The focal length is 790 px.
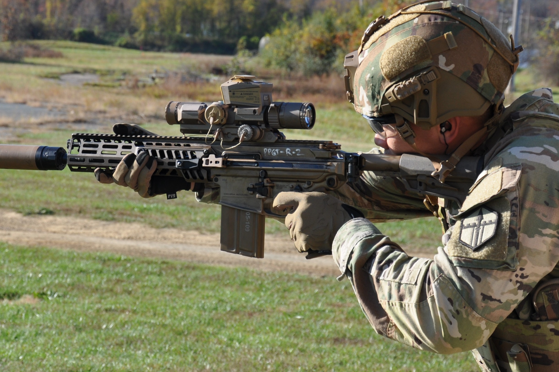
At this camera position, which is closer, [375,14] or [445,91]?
[445,91]

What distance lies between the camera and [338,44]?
4991cm

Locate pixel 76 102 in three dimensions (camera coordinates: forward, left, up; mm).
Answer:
(36593, 9522, 3922)

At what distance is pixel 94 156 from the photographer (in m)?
4.52

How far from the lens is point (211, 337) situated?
8.66 meters

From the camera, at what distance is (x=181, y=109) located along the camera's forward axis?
14.3ft

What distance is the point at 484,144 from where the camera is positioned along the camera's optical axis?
10.3 feet

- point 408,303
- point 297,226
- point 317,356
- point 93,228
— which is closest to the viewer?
point 408,303

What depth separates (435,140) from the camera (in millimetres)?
3127

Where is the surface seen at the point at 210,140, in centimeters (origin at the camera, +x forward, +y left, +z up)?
(435, 38, 25)

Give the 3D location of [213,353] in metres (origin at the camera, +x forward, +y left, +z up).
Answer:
(7.98, 0.66, -1.68)

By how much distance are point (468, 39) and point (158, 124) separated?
2768cm

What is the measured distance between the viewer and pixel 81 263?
11759mm

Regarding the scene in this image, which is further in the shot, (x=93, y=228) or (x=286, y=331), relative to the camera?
(x=93, y=228)

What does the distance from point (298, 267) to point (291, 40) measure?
41.1 metres

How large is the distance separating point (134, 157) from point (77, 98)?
114 feet

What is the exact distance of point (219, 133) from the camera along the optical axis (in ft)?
14.1

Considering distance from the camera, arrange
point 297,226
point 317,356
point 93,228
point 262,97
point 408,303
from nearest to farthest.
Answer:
point 408,303 → point 297,226 → point 262,97 → point 317,356 → point 93,228

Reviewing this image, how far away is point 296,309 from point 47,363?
397 cm

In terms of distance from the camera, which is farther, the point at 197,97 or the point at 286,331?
the point at 197,97

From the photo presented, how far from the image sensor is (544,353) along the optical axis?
2767 mm

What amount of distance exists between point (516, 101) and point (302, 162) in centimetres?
138

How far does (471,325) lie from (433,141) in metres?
0.85
